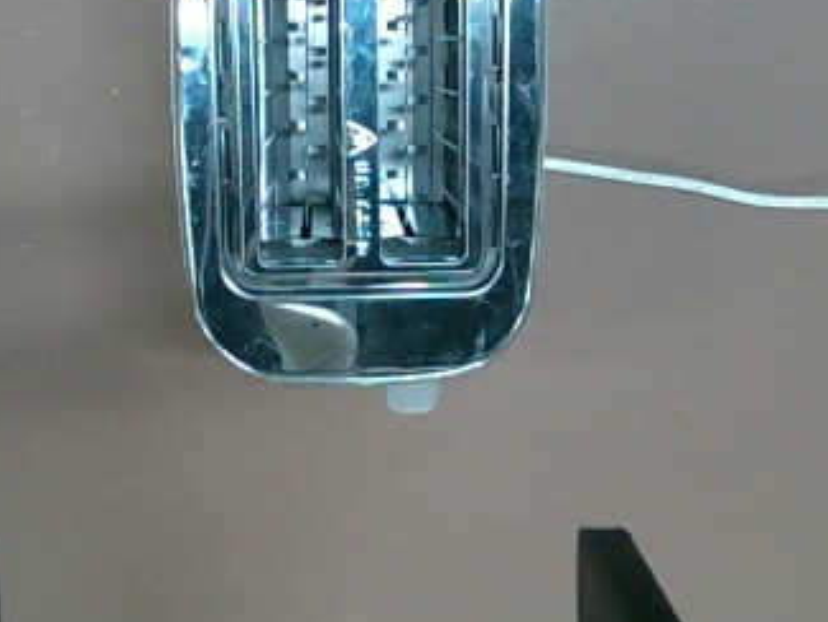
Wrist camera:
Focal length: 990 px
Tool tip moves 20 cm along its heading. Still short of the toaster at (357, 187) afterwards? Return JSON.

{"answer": true}

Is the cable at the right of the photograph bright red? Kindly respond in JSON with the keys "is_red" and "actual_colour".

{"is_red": false, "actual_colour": "white"}

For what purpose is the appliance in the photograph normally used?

Toasting bread.

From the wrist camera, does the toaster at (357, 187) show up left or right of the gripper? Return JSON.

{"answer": "right"}

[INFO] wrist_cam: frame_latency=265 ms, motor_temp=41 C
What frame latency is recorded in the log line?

The recorded frame latency is 265 ms.

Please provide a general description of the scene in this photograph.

The photograph shows a shiny metallic toaster with two slots, viewed from above on a plain brownish-grey surface. A pale cable extends from its right side, and a light-coloured lever protrudes from its near end. A dark, tapered object, probably part of the gripper, is visible at the bottom edge.

